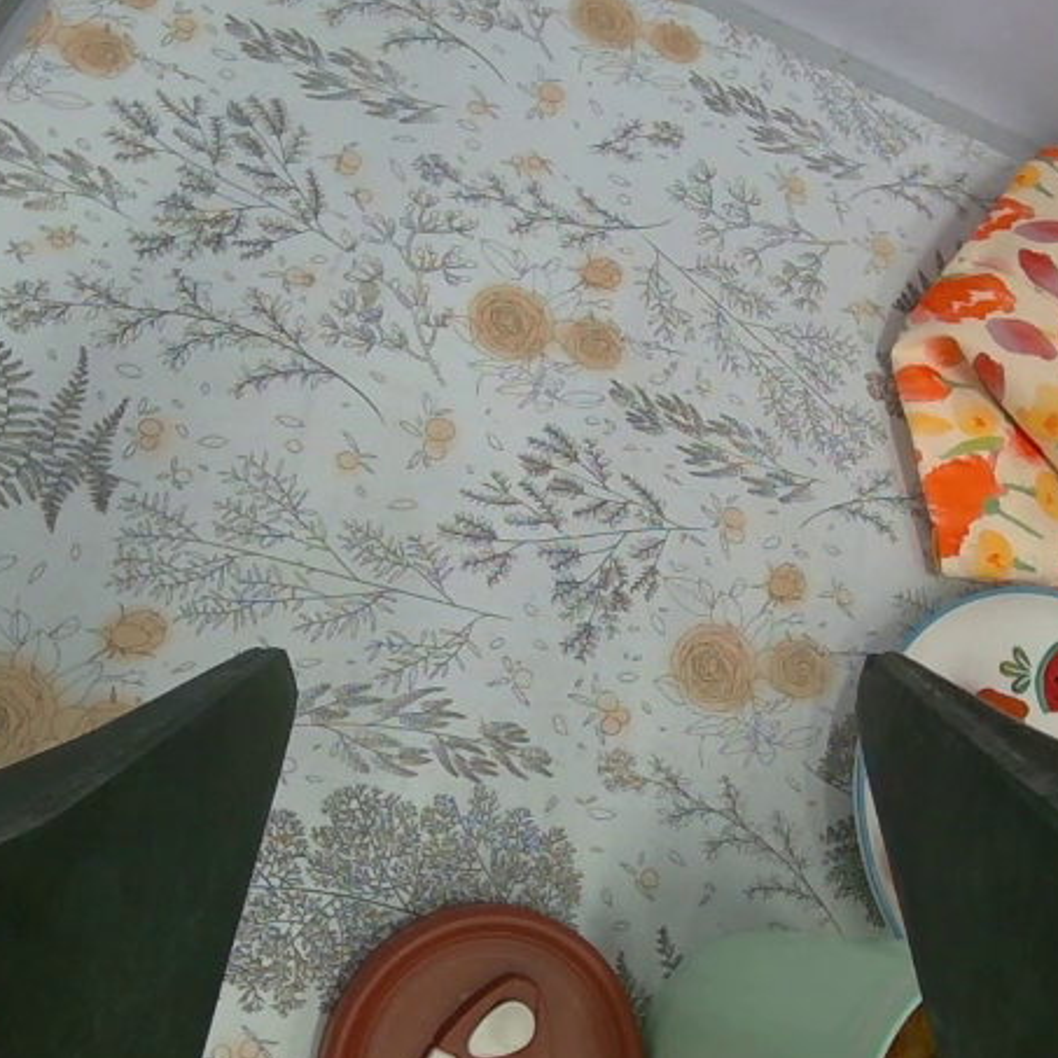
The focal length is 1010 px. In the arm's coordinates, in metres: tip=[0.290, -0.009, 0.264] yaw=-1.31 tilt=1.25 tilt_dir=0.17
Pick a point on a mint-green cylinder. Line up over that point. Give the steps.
Mint-green cylinder: pixel (781, 1007)
Going straight down, the gripper lands at: (398, 822)
Offset right in the image ≈ 0.109 m
Offset up in the image ≈ -0.059 m
Image right, in the arm's axes = (cos(yaw), sin(yaw)) = (cos(-1.31), sin(-1.31)) = (0.258, -0.966)
Image up, in the arm's axes = (-sin(yaw), cos(yaw)) = (0.966, 0.258)
Move = offset right * image right + offset up * image up = 0.109 * (0.258, -0.966) + (-0.059) * (0.966, 0.258) = (-0.029, -0.121) m
New position = tip + move = (0.290, -0.009) + (-0.029, -0.121) = (0.261, -0.130) m
Distance to move = sqrt((-0.029)^2 + (-0.121)^2) = 0.124 m
Lined up before moving (within 0.02 m)? 0.124 >= 0.02, so no
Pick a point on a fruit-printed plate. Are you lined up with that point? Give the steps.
Fruit-printed plate: pixel (1028, 645)
Going straight down, the gripper lands at: (398, 822)
Offset right in the image ≈ 0.290 m
Offset up in the image ≈ 0.088 m
Image right, in the arm's axes = (cos(yaw), sin(yaw)) = (cos(-1.31), sin(-1.31)) = (0.258, -0.966)
Image up, in the arm's axes = (-sin(yaw), cos(yaw)) = (0.966, 0.258)
Move = offset right * image right + offset up * image up = 0.290 * (0.258, -0.966) + 0.088 * (0.966, 0.258) = (0.160, -0.257) m
New position = tip + move = (0.290, -0.009) + (0.160, -0.257) = (0.450, -0.266) m
Distance to move = sqrt(0.160^2 + (-0.257)^2) = 0.303 m
Lined up (within 0.02 m)? 0.303 >= 0.02, so no
